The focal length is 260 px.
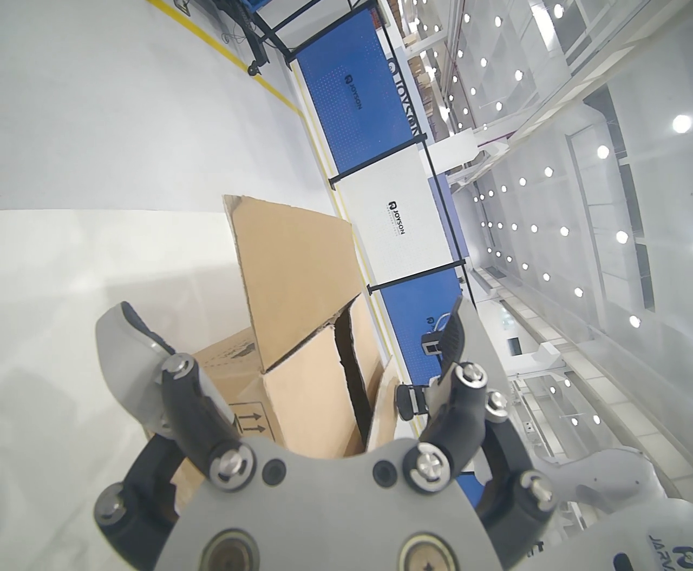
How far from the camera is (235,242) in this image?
0.530 feet

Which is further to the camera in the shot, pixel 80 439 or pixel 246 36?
pixel 246 36

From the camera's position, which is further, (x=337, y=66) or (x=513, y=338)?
(x=513, y=338)

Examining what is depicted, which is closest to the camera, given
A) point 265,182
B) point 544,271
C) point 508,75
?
point 265,182

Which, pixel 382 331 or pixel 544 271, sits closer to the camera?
pixel 382 331

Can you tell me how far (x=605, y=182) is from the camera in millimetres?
4009

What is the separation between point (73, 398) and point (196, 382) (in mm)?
217

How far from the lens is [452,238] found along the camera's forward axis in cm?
273.9

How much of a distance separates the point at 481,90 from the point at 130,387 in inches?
304.36

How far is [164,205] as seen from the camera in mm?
1017

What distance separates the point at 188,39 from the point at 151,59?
470mm

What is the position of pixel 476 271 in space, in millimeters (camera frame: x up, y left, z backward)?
(487, -3809, -6748)

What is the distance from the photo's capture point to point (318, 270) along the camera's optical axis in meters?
0.28

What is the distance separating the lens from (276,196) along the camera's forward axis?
184.4 centimetres

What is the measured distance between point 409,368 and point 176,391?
3.55m

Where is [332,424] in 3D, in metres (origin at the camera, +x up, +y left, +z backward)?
(-0.123, -0.001, -0.235)

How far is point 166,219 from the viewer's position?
1.038ft

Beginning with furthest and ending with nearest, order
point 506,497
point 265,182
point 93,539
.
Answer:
1. point 265,182
2. point 93,539
3. point 506,497

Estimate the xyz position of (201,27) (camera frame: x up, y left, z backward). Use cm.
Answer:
(170.9, 84.8, -154.8)

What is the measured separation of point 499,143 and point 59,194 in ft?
21.83

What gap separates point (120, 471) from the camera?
21.0 cm

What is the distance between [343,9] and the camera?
243.9 centimetres

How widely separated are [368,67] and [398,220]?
159.8 centimetres
